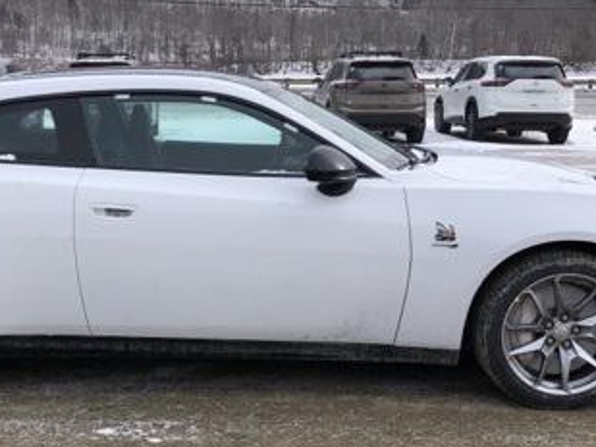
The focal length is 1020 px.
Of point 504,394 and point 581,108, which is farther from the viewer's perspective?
point 581,108

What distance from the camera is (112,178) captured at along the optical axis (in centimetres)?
430

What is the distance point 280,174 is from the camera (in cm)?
437

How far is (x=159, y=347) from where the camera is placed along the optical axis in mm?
4361

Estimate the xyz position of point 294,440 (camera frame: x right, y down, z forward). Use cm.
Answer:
(-2, 86, 405)

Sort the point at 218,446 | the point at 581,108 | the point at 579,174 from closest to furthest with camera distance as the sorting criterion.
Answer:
the point at 218,446
the point at 579,174
the point at 581,108

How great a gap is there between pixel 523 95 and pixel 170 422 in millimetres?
15947

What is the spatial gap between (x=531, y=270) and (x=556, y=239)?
6.4 inches

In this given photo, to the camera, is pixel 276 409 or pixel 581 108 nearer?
pixel 276 409

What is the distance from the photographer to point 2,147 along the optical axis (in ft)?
14.4

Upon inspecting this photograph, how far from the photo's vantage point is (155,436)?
404 centimetres

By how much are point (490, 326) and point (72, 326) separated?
179 cm

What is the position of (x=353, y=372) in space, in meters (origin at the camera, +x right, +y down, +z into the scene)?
(0.27, 0.72, 4.94)

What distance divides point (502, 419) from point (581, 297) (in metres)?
0.62

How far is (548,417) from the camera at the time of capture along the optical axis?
4.43m

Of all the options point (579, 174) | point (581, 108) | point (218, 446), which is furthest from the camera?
point (581, 108)

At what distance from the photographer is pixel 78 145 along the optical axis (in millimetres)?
4380

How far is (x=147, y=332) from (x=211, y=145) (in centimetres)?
85

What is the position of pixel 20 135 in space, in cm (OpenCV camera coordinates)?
(-122, -39, 440)

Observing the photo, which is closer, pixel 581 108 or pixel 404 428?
pixel 404 428

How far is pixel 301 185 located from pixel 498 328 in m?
1.03

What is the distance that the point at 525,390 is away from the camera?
4463 mm

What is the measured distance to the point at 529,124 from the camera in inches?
757
